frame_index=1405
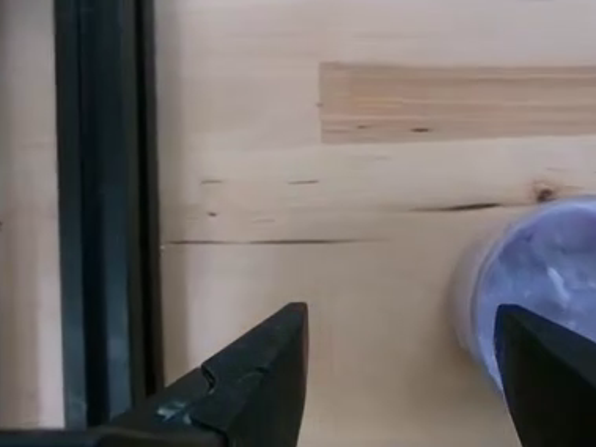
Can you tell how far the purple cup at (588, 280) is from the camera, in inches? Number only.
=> 5
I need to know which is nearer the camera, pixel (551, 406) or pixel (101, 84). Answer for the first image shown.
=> pixel (551, 406)
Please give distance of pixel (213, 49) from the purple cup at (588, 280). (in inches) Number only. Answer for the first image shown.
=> 5
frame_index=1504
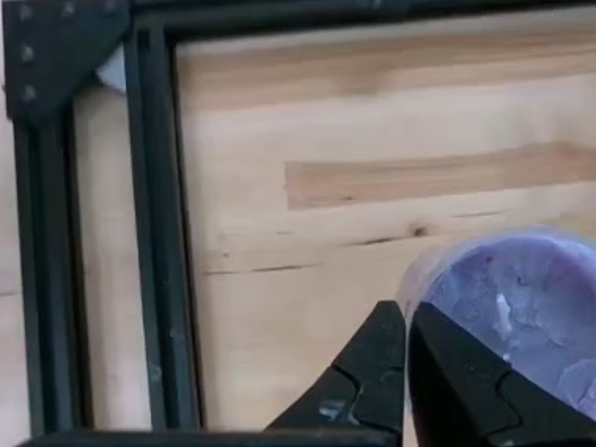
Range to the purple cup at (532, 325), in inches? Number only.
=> 4
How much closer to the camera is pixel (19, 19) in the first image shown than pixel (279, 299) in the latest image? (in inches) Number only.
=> 3
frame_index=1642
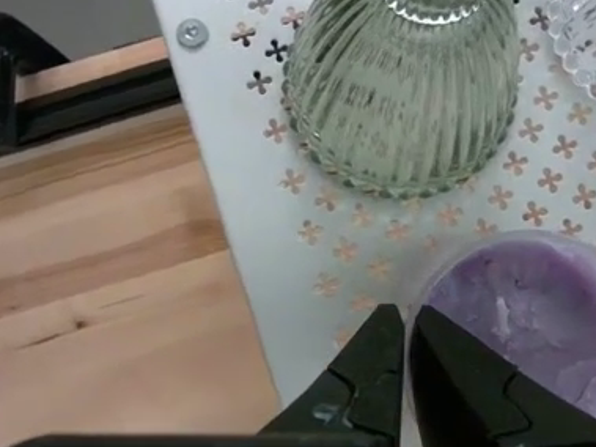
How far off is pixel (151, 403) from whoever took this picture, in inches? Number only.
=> 12
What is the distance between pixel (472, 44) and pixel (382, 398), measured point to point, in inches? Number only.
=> 3
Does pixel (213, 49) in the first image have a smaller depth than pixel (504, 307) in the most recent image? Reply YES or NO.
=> NO
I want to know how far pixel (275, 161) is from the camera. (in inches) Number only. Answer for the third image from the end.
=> 6
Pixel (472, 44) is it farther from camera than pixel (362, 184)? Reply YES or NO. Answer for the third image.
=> NO
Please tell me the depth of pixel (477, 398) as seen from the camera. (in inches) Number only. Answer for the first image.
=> 6
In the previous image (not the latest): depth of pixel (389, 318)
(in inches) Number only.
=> 4
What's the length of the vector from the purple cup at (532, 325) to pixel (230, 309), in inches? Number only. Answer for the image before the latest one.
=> 7
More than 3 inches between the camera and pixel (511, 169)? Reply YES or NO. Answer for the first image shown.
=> YES
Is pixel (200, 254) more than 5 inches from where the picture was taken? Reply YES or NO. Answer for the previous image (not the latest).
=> YES
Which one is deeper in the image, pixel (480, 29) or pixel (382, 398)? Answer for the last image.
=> pixel (480, 29)
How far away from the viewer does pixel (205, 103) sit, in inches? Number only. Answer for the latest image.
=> 6
